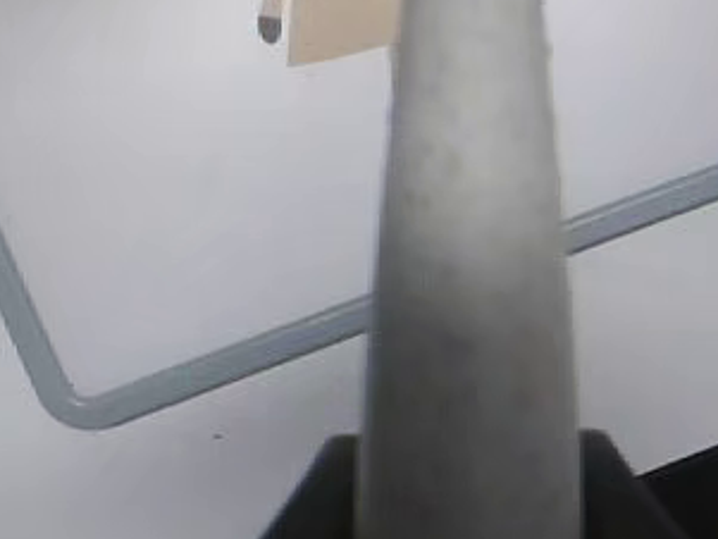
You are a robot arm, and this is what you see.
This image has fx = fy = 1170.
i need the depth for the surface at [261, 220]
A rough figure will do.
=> 28cm
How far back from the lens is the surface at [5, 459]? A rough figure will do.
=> 29cm
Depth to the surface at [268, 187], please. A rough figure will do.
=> 28cm
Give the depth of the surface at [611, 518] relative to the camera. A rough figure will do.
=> 10cm
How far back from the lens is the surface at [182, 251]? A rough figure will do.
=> 28cm
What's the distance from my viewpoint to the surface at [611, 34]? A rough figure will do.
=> 27cm
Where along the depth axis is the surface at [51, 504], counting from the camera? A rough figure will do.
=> 30cm
